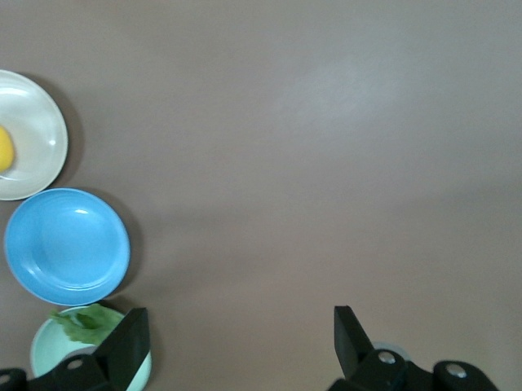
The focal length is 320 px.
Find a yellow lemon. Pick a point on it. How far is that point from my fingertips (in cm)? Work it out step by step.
Where the fingertips would meet: pixel (242, 311), depth ≈ 16.4 cm
Yellow lemon: pixel (6, 144), depth ≈ 48.4 cm
Forward = object depth - fingertip depth = 48.4 - 16.4 = 32.0 cm
Right of the fingertips ≈ -38.7 cm
Down from the fingertips ≈ -14.1 cm
Distance = sqrt(forward^2 + right^2 + down^2) = sqrt(32.0^2 + (-38.7)^2 + (-14.1)^2) = 52.2 cm
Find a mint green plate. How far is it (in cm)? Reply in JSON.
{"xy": [51, 345], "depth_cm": 54.1}
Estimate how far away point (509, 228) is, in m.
0.542
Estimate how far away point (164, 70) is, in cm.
49.3
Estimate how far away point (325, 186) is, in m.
0.526
